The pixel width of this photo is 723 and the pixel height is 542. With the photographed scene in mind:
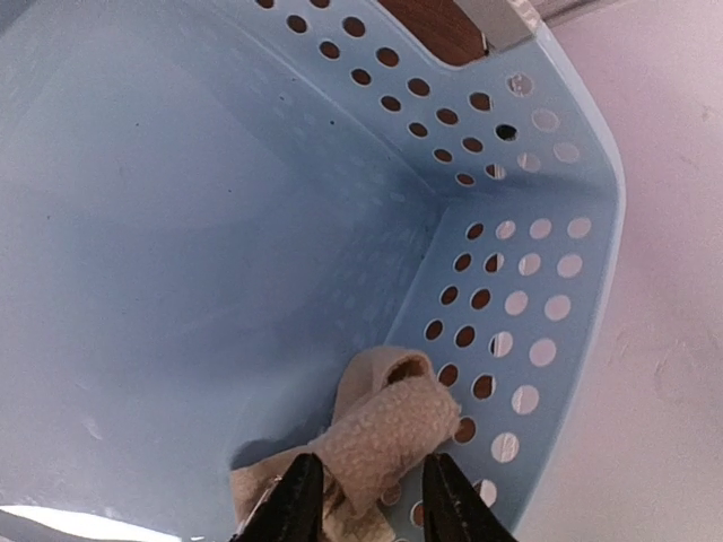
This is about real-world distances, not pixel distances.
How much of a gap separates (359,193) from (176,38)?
0.092 metres

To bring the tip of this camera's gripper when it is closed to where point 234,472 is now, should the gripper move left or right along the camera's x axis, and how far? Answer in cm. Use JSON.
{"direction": "left", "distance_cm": 4.9}

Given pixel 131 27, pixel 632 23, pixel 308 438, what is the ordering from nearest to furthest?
pixel 131 27, pixel 308 438, pixel 632 23

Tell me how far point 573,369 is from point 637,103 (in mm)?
185

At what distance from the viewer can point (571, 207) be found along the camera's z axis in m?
0.122

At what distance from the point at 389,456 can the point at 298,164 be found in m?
0.102

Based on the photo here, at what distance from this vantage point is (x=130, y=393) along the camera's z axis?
0.103 m

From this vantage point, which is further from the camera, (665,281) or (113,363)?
(665,281)

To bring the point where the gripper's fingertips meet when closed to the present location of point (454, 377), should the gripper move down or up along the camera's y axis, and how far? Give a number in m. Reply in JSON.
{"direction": "up", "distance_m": 0.018}

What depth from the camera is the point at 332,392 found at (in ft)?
0.468

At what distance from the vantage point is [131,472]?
0.329 ft

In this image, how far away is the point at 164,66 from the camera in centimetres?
10.6

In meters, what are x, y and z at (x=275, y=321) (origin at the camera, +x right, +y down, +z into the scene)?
(-0.032, 0.018, 0.131)

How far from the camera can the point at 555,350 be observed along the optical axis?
102mm

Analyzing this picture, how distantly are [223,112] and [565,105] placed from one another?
0.368 feet

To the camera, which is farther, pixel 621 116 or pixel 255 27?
pixel 621 116

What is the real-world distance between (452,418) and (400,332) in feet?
0.176

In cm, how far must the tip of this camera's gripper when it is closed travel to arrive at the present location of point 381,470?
0.4

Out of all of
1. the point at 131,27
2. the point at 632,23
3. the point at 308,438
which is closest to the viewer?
the point at 131,27

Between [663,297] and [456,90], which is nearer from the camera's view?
[456,90]

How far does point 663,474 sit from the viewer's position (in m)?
0.158

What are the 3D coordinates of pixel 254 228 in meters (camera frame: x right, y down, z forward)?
(-0.038, -0.014, 0.127)

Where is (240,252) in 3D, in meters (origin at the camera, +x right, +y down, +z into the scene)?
(-0.043, -0.005, 0.124)

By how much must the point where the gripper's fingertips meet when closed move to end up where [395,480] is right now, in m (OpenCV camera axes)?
(0.006, 0.003, 0.002)

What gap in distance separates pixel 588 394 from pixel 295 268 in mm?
201

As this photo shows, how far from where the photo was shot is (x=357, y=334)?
14.9cm

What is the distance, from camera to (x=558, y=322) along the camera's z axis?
10.5 centimetres
